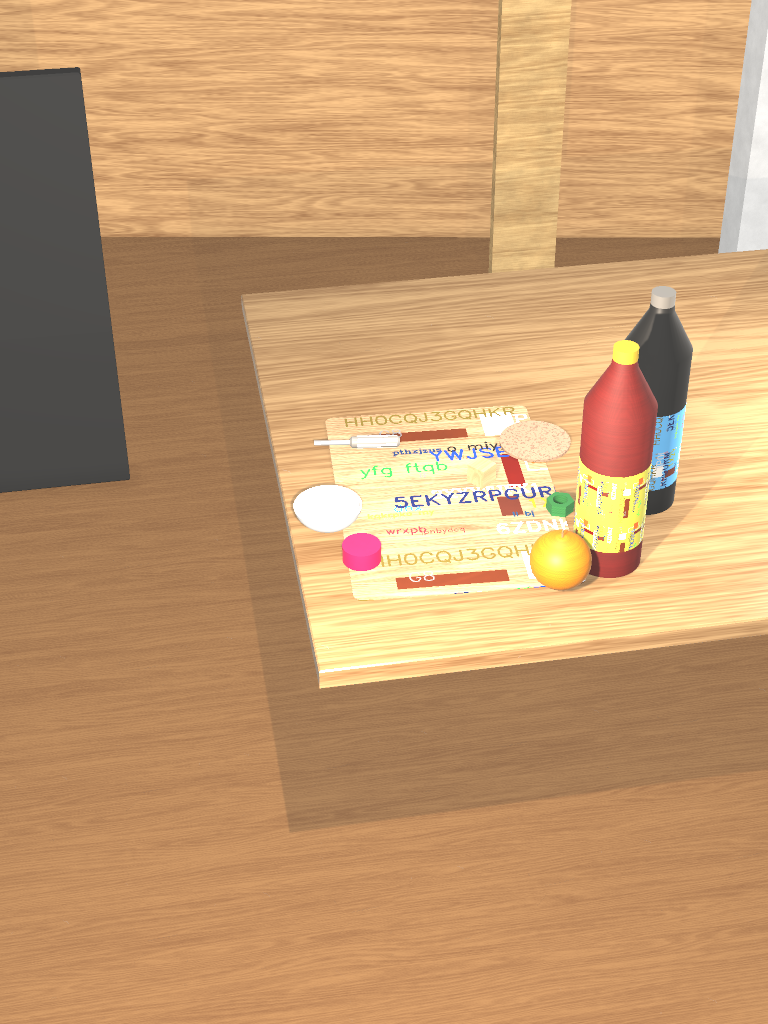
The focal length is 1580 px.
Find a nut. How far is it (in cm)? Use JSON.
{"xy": [560, 504], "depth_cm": 209.4}
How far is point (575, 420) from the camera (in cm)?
229.3
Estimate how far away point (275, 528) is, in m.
3.598
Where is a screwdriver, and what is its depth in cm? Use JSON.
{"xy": [365, 441], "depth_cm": 222.4}
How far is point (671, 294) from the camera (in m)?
1.951
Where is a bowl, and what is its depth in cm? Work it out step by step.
Position in the image: (327, 508)
Edges: (294, 509), (361, 509)
Size in pixels = 361 - 294 = 67 px
Actual size ≈ 8.9 cm
Distance from the camera = focal length * actual size / size in pixels = 1580 * 8.9 / 67 = 209.9 cm
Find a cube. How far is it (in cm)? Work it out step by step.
Position in the image: (481, 472)
Edges: (481, 456), (481, 488)
Size in pixels = 488 - 456 = 32 px
Actual size ≈ 4.4 cm
Distance from the camera = focal length * actual size / size in pixels = 1580 * 4.4 / 32 = 217.3 cm
